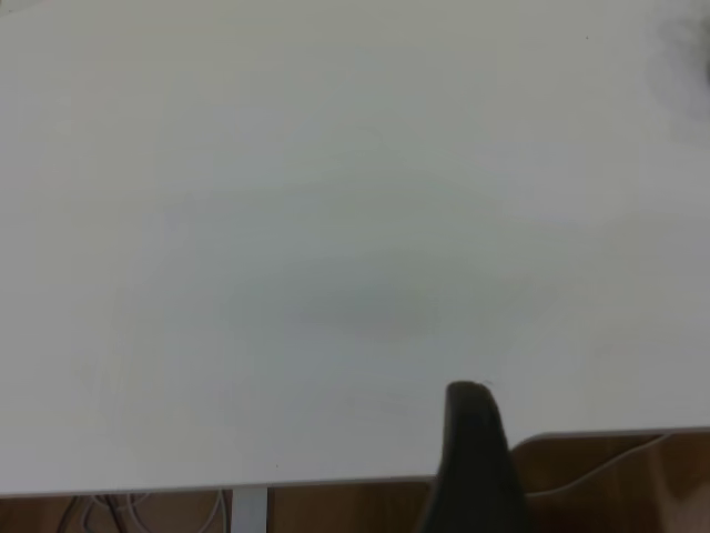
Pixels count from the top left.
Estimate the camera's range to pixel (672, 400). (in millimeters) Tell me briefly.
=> From the viewpoint of this photo, pixel (672, 400) is 437 mm away.
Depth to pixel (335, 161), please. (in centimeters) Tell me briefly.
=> Pixel (335, 161) lies at roughly 52.3 cm from the camera.
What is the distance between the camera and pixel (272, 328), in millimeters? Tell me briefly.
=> The distance from the camera to pixel (272, 328) is 467 mm.
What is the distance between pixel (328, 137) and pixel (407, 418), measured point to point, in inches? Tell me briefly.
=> Pixel (328, 137) and pixel (407, 418) are 9.0 in apart.
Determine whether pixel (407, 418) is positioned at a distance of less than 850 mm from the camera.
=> Yes.
